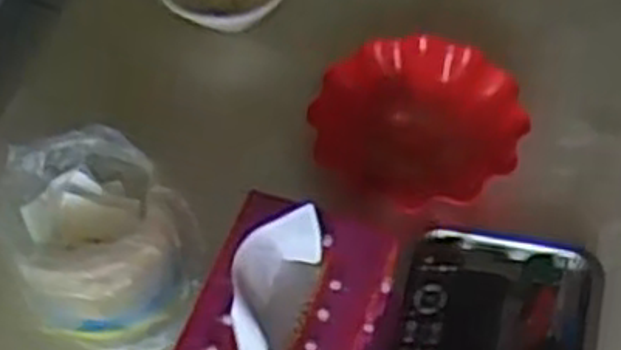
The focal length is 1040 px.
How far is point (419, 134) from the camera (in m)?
0.993
